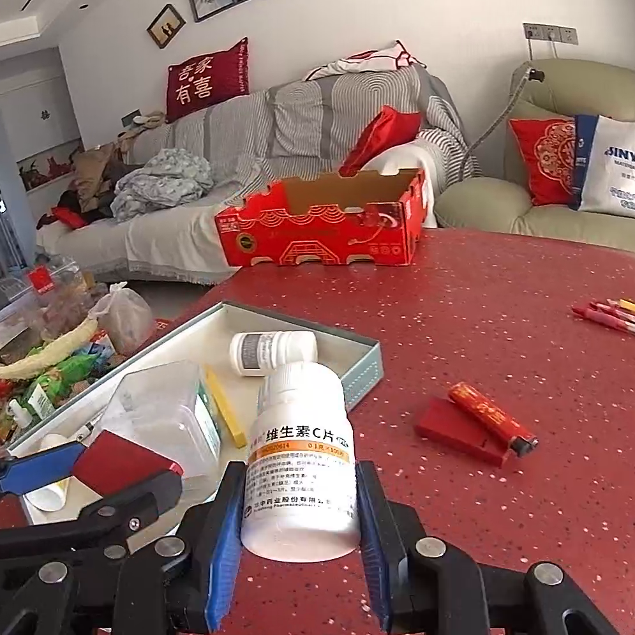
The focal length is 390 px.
Which way should the gripper drift, left or right, to bump into the red lighter?
Answer:
Right
If this image were projected onto a thin screen and watched from behind the screen, would the red lighter appear to the right or left of the small white bottle @ (302, 486)?
Answer:
Left
Compared with the red lighter, does the small white bottle @ (302, 486) need the focus ring turned more toward infinity?
Answer:
No
